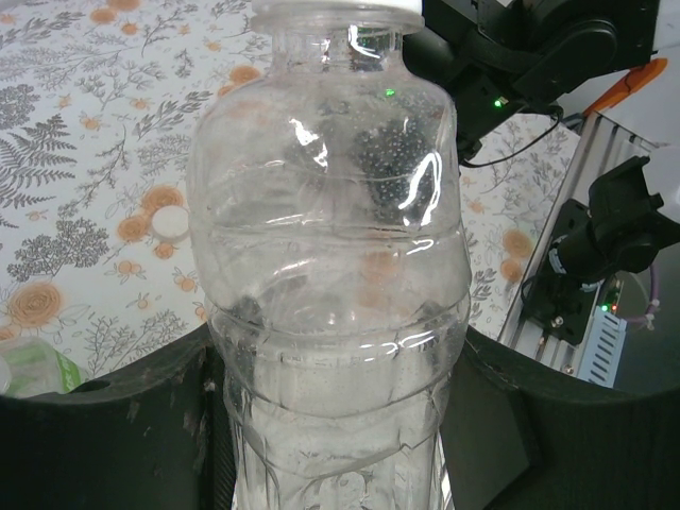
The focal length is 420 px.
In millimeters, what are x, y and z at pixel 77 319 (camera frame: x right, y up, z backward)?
(-228, -56, -363)

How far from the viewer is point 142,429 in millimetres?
68

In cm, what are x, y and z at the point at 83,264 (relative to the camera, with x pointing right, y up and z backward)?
(-23.6, -0.8, -38.6)

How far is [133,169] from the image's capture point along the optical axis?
0.443 metres

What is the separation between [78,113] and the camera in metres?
0.462

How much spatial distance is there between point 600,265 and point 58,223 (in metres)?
0.553

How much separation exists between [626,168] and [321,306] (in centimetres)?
43.8

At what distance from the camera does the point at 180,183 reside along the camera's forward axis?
1.466 ft

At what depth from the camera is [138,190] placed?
17.04 inches

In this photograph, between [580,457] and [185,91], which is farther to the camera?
[185,91]

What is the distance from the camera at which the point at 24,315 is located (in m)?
0.356

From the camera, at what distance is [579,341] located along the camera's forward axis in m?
0.451

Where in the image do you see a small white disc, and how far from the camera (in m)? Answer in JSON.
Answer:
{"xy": [170, 221], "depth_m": 0.416}

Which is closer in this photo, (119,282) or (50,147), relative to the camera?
(119,282)

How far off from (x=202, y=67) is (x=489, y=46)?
39.7 cm

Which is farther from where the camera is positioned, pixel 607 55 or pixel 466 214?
pixel 466 214

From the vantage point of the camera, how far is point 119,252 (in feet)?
1.307

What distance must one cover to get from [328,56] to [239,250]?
0.042 meters
